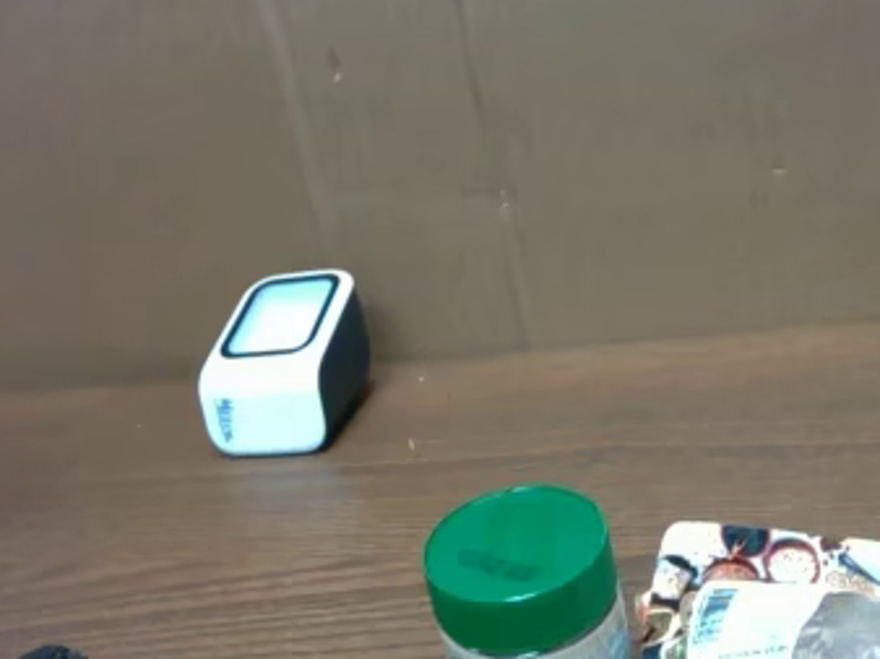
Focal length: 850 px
Which object would measure longer with a ruler, the green cap at (x=522, y=569) or the barcode label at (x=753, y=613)? green cap
Picture the camera frozen in place: which way must the barcode label move to reach the horizontal centre of the image? left
Toward the green cap at (x=522, y=569): must the barcode label shift left or right in the frame? left
